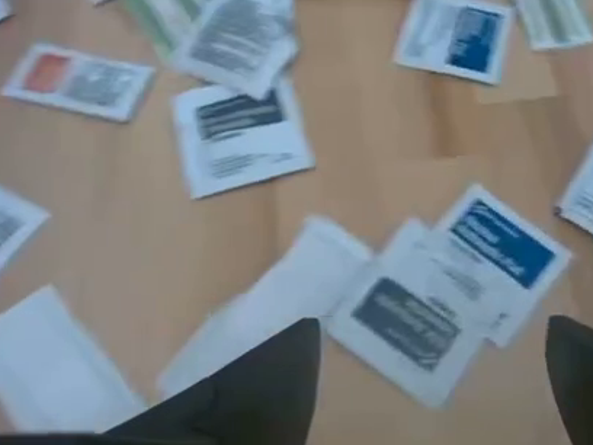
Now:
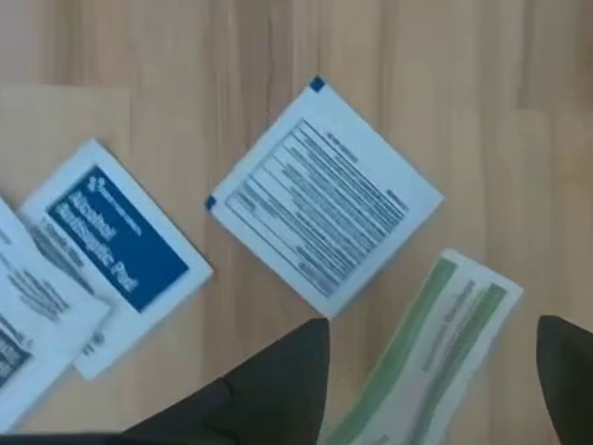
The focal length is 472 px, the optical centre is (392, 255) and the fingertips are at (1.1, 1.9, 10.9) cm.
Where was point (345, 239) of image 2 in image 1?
out of view
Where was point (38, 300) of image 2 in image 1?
[458, 288]
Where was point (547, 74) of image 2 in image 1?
out of view
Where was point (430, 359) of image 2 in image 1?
out of view
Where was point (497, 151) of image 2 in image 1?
out of view
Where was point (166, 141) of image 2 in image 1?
[518, 179]
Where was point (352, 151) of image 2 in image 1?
out of view
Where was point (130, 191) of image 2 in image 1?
[502, 210]
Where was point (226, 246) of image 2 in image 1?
[575, 237]
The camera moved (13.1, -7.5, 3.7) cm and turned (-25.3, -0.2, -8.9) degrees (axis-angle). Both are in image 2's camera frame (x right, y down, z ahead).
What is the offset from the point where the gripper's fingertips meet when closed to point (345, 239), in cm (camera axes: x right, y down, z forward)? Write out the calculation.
Same point in image 1: out of view, so can't triangulate
Depth by eye ≈ 13.6 cm
Right of the camera = (x - centre x) × depth / focal length = (345 - 392) × 13.6 / 472 = -1.4 cm
Down from the camera = (y - centre y) × depth / focal length = (239 - 255) × 13.6 / 472 = -0.5 cm
Offset = (right, down, depth) - fingertips = (-1.4, -0.5, 13.6) - (1.1, 1.9, 10.9) = (-2.5, -2.4, 2.7) cm
Is that point where the fingertips would close? no
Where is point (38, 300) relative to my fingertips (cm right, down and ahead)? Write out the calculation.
Same point in image 1: (458, 288)
Lens distortion: small
With the camera's turn undone = (458, 288) rotated by (25.3, 0.2, 8.9) degrees = (475, 83)
Disparity in x = 475 - 38 = 437 px
Pixels from centre = 475 - 392 = 83 px
Depth = (focal length × move right - pixels from centre × move ahead) / disparity = (472 × 13.1 - 83 × 3.7) / 437 = (6183.2 - 307.1) / 437 = 5876.1 / 437 = 13.4 cm
Right of the camera ≈ -10.2 cm
Down from the camera ≈ 1.3 cm
Offset = (right, down, depth) - fingertips = (-10.2, 1.3, 13.4) - (1.1, 1.9, 10.9) = (-11.3, -0.6, 2.5) cm
Is that point where the fingertips would close? no
